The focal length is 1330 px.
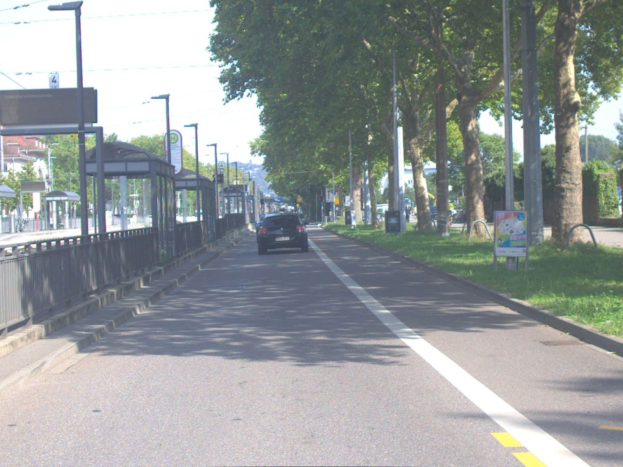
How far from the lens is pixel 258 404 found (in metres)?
10.6

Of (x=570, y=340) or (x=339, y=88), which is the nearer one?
(x=570, y=340)

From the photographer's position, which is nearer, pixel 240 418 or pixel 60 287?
pixel 240 418

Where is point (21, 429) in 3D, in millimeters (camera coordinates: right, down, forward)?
(-2041, 1373, 9401)

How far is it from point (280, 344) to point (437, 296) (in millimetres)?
7720

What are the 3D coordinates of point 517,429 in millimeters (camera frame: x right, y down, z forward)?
(1433, 1353, 9285)

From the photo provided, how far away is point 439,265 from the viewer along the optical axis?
2989 centimetres

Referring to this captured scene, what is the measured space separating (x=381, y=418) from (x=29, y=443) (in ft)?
8.67

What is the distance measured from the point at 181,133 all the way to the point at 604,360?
29.2m

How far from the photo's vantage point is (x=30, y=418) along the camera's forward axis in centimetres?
1003

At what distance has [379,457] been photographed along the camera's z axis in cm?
836

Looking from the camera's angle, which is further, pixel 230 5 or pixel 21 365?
pixel 230 5

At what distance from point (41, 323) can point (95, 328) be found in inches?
73.0

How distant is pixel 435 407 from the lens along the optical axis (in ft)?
34.4

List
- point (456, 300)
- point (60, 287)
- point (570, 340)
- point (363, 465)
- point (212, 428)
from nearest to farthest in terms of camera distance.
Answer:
point (363, 465)
point (212, 428)
point (570, 340)
point (60, 287)
point (456, 300)

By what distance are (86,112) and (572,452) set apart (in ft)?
52.6

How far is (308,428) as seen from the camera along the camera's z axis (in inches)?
374

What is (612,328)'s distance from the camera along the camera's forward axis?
15224 millimetres

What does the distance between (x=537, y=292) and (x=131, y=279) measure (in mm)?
7412

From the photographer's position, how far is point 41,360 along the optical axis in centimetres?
1330

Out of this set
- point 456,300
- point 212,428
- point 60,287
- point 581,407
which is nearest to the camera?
point 212,428

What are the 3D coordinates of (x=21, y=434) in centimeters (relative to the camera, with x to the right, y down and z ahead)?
(-202, 139, 931)

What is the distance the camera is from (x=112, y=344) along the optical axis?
16.0 m
